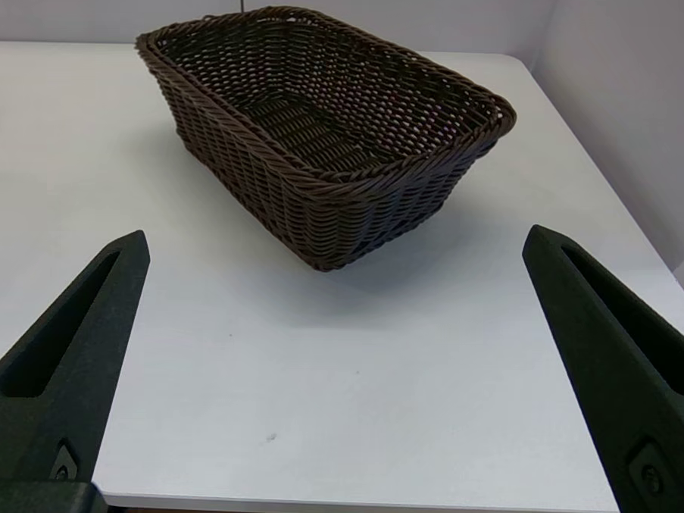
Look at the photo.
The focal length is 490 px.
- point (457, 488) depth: 0.243 metres.
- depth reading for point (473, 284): 0.353 metres.
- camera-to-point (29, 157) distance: 0.422 metres.
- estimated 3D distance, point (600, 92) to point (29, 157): 0.587 metres.
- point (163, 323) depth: 0.299 metres.
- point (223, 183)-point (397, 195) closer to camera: Point (397, 195).
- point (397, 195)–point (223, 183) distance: 0.166 metres.
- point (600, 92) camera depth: 0.559 metres.
